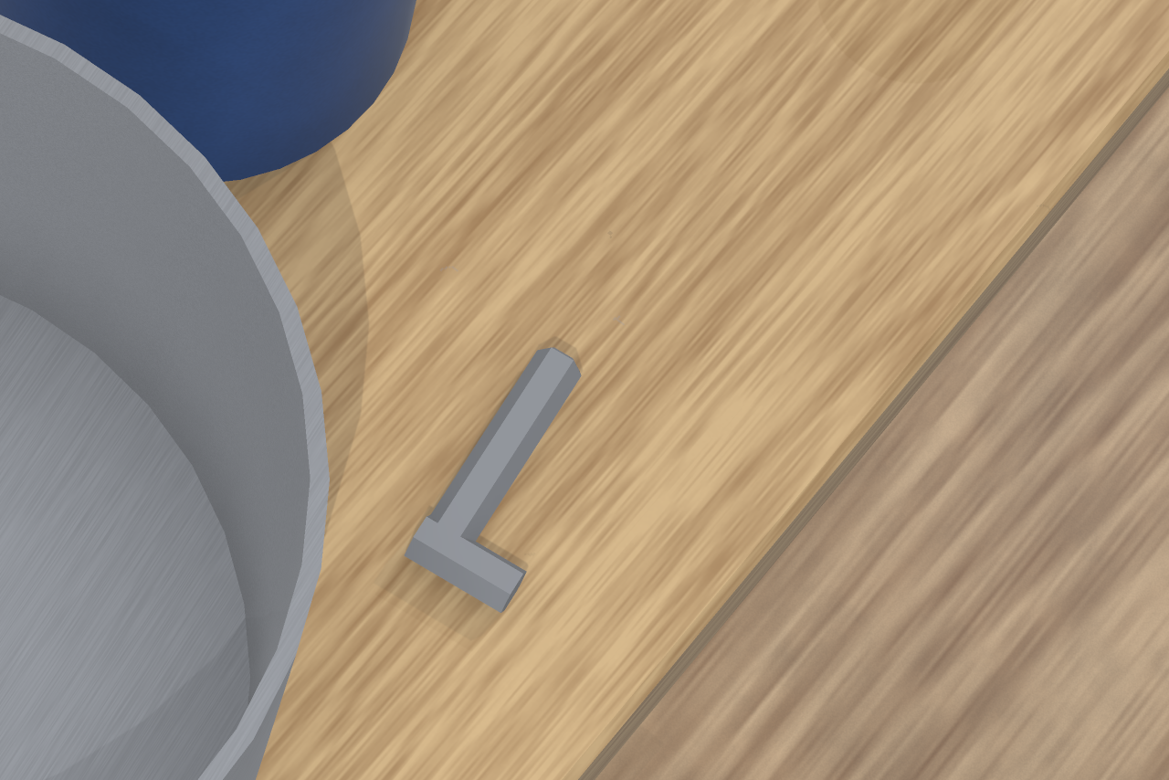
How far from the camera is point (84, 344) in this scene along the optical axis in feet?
2.443

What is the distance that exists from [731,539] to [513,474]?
0.042 meters

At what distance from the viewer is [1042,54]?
0.803 metres

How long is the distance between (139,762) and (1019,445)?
3.625ft

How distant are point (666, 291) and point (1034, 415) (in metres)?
1.039

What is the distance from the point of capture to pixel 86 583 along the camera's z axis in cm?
72.7

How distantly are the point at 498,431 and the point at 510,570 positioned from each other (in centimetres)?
2.7

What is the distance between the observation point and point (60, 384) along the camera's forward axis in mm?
741

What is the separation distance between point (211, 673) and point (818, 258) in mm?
142

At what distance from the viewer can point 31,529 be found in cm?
72.9

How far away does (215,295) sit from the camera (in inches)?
26.86

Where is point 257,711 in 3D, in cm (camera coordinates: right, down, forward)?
(-4.9, 4.8, 62.6)

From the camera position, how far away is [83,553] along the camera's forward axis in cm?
72.9

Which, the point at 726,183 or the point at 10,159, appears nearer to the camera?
the point at 10,159

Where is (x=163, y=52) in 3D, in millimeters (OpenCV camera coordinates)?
(-73, -58, 720)

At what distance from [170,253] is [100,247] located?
2.4 centimetres

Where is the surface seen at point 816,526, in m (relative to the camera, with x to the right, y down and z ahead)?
(0.098, 0.058, 1.758)

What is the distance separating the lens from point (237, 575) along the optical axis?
2.396 ft

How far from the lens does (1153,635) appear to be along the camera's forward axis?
1.761 meters

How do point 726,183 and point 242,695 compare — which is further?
point 726,183
